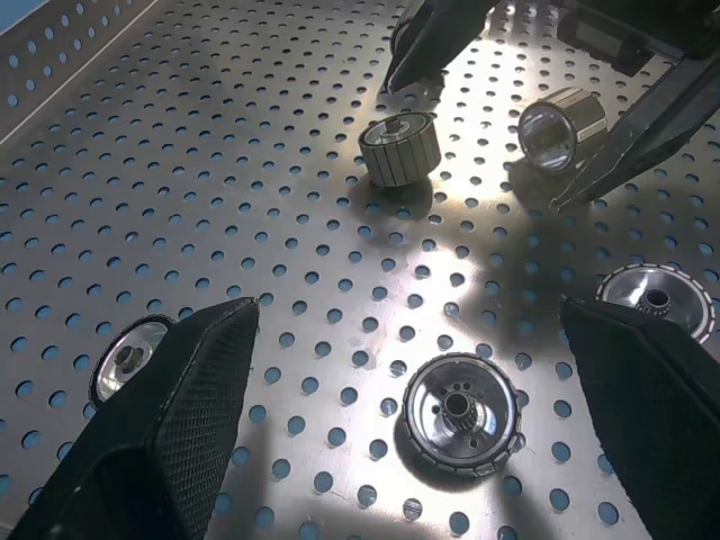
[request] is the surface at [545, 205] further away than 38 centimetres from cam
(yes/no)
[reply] no
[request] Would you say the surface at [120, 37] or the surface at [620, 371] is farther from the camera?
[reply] the surface at [120, 37]
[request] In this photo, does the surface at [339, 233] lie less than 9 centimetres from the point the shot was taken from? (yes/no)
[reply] no
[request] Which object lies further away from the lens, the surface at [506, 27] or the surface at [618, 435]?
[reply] the surface at [506, 27]
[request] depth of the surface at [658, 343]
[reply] 7.0 centimetres
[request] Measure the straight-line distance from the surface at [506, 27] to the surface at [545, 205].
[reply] 16.4 centimetres
